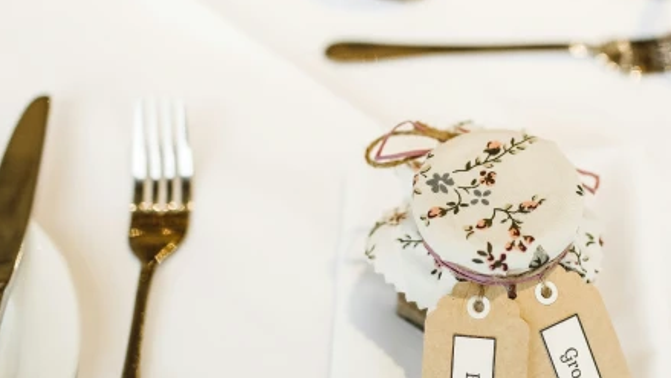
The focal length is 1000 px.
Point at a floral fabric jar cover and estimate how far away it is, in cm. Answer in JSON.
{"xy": [485, 216], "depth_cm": 29.1}
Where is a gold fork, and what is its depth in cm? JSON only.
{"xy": [150, 248], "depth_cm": 38.1}
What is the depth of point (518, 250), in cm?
28.7
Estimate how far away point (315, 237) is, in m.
0.388
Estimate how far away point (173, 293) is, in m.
0.374
